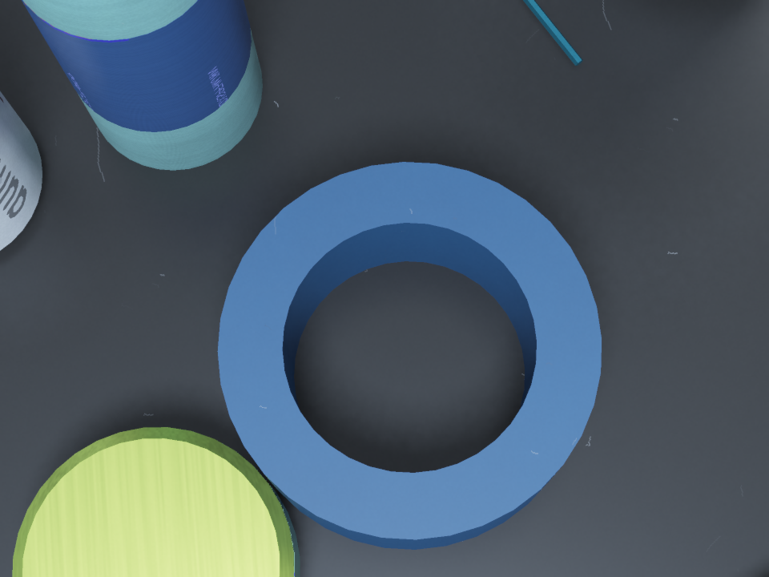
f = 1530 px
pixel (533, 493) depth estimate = 0.45m
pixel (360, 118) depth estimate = 0.52m
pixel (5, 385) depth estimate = 0.51m
